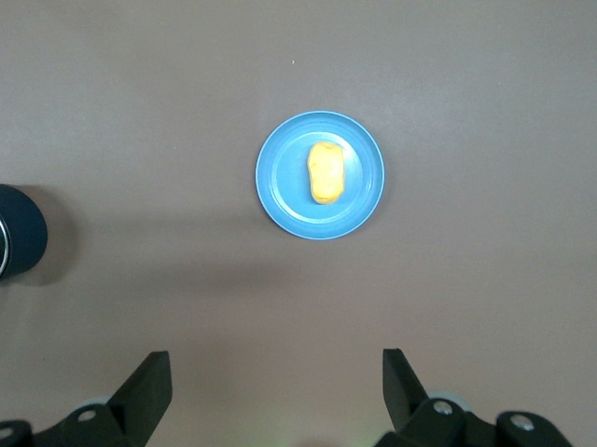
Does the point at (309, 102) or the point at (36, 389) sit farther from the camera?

The point at (36, 389) is farther.

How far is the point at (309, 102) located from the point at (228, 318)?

Best guess: 385mm.

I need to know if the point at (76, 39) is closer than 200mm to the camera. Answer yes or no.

no

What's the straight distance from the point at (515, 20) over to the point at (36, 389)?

Roughly 1021mm in a straight line.

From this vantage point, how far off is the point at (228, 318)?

I'd say 625mm.

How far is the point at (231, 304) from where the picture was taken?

The depth is 620mm.

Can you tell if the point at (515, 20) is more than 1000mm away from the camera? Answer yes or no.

no

